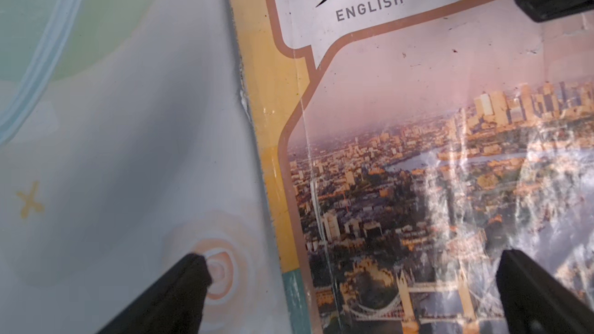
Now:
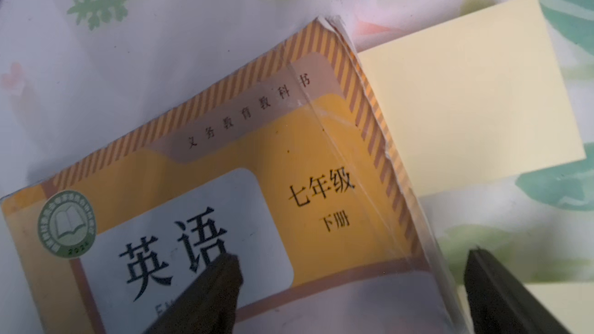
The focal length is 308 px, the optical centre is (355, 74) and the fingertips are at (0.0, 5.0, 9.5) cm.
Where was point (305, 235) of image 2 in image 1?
out of view
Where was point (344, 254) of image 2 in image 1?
out of view
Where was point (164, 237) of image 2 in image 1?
out of view
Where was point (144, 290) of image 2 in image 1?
out of view
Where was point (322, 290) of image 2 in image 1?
[491, 0]
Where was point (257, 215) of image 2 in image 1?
out of view
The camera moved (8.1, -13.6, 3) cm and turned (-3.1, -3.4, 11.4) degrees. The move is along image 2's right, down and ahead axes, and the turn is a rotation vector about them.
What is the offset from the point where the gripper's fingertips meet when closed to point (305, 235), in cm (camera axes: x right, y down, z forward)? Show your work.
Same point in image 1: out of view, so can't triangulate
Depth by eye ≈ 12.4 cm
Right of the camera ≈ -2.0 cm
Down from the camera ≈ 6.1 cm
Offset = (right, down, depth) − fingertips = (-2.0, 6.1, 12.4) − (0.0, 5.0, 9.5) = (-2.0, 1.1, 2.9) cm
Between the fingers? no
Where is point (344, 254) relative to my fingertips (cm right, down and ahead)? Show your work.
Same point in image 1: out of view, so can't triangulate
Depth by eye ≈ 12.1 cm
Right of the camera ≈ -0.4 cm
Down from the camera ≈ 6.6 cm
Offset = (right, down, depth) − fingertips = (-0.4, 6.6, 12.1) − (0.0, 5.0, 9.5) = (-0.4, 1.6, 2.6) cm
Between the fingers? no
